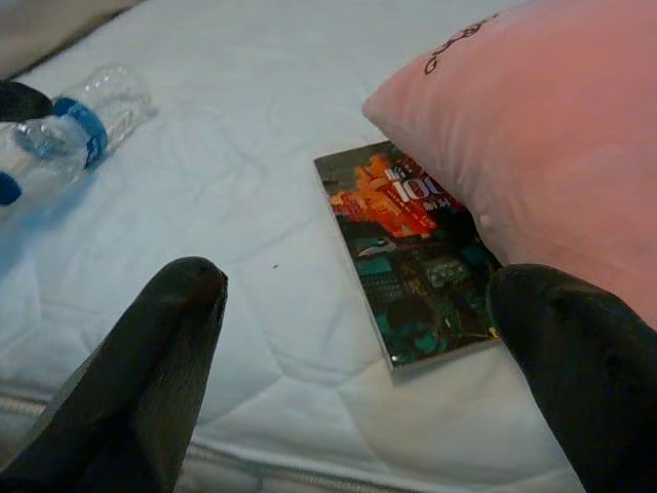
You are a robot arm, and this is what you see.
Point (622,157) is how far from the camera? Reply in plain English. The z-distance from the camera to point (622,157) is 18.2 cm.
How far does the book located at (411,247) lie from the point of view of this shot? Reply in plain English. In this image, the depth of the book located at (411,247) is roughly 29.7 cm.
Which is the closer of the two, point (270,399) or point (119,282)? Reply in plain English. The nearer to the camera, of point (270,399) and point (119,282), is point (270,399).
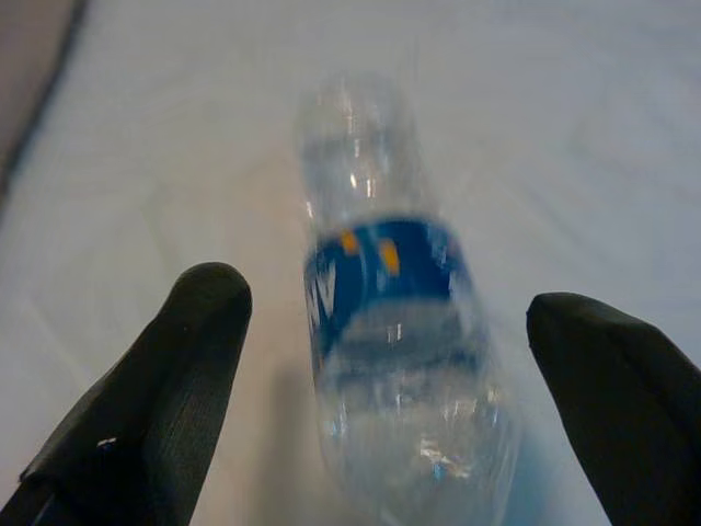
Point (115,240) is how far from the camera? Reply in plain English. The z-distance from the camera to point (115,240) is 23.2 cm.
How far does point (226,357) lie from the point of view of this shot? Reply in plain English. In this image, the depth of point (226,357) is roughly 8.5 cm.
Which is the closer of the two, point (582,408) or point (679,296)? Reply in plain English. The nearer to the camera, of point (582,408) and point (679,296), is point (582,408).
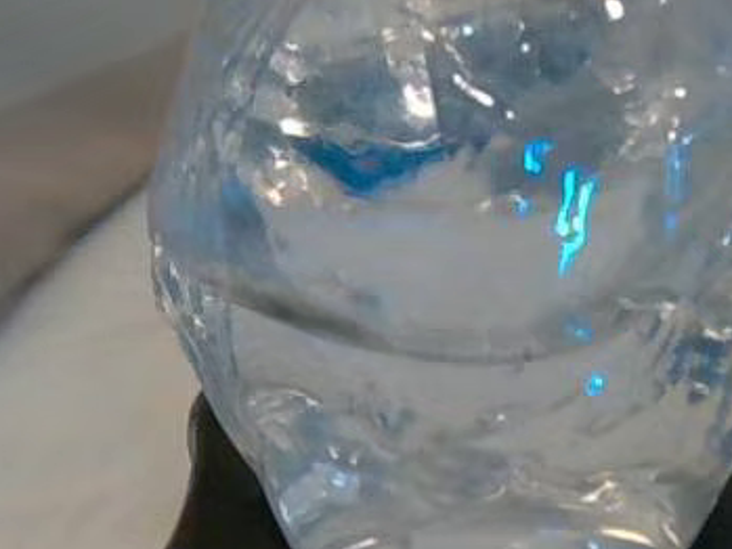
Point (32,290) is how far from the camera? Reply in plain English. The z-distance from the camera to point (32,290) is 39.2 cm.
How far does point (108,545) lie from the point of view of this shot? Reply in plain English. In this image, the depth of point (108,545) is roughly 26.3 cm.
Which is the closer of the two, point (51,371) or point (74,275)? Reply in plain English. The nearer to the camera, of point (51,371) and point (74,275), is point (51,371).
